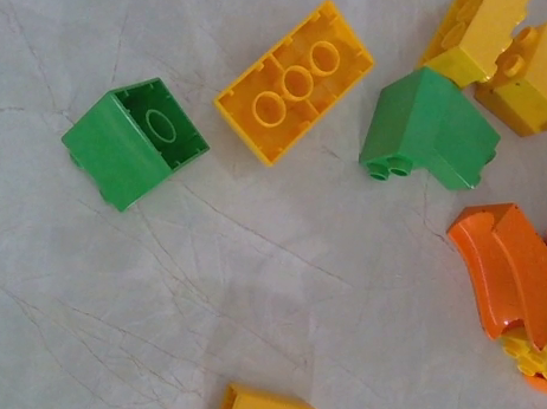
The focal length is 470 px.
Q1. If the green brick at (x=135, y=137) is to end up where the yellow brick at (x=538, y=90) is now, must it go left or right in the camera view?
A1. right

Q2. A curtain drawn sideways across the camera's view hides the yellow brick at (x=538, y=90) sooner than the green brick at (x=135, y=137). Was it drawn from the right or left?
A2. right

